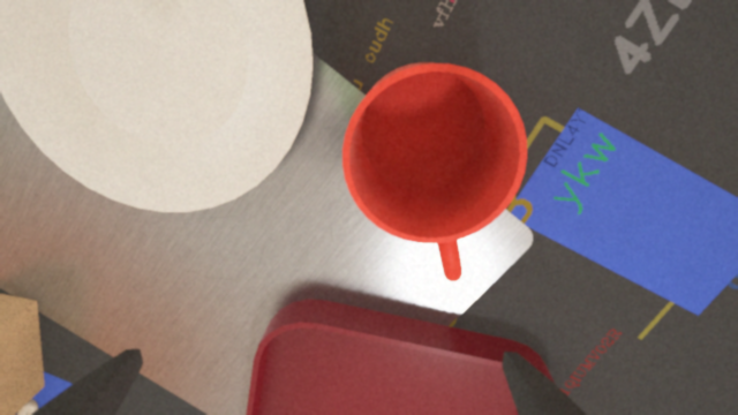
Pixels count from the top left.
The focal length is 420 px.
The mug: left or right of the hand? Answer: right
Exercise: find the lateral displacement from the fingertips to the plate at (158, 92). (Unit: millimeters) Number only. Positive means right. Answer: -111
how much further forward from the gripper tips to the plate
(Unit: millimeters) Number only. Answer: 163
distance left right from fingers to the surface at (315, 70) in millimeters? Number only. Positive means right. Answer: -16
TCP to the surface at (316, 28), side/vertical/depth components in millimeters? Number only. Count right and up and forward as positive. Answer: -14, 90, 163
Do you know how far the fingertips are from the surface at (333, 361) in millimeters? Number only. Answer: 199
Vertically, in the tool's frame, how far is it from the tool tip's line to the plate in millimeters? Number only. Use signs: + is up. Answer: 55
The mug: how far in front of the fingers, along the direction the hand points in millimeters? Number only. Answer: 149
